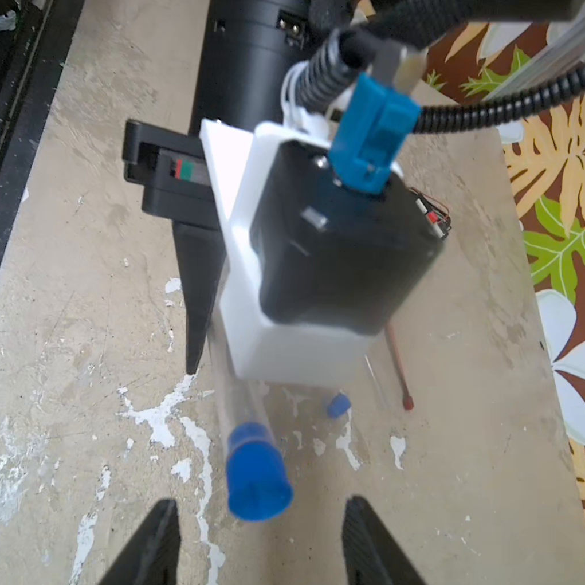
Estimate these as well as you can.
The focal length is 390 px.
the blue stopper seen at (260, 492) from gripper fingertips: 0.6cm
